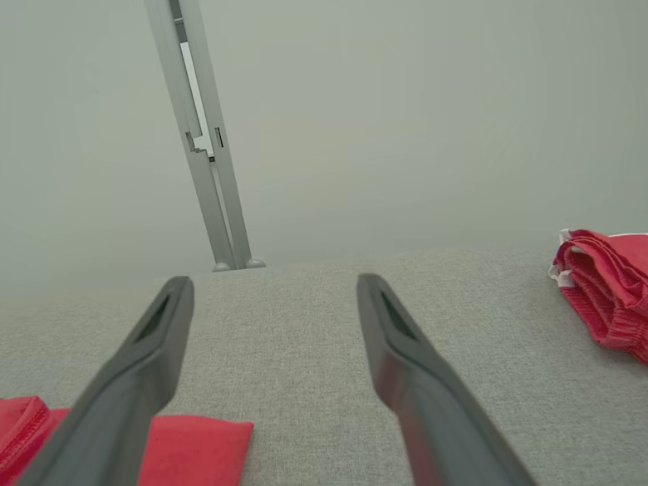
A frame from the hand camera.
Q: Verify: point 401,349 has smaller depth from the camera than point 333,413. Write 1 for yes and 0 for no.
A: 1
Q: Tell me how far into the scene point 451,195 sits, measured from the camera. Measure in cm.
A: approximately 77.3 centimetres
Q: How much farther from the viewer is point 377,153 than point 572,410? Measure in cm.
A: approximately 47.3 centimetres
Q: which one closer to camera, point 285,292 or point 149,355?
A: point 149,355
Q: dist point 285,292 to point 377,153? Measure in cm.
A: approximately 39.6 centimetres
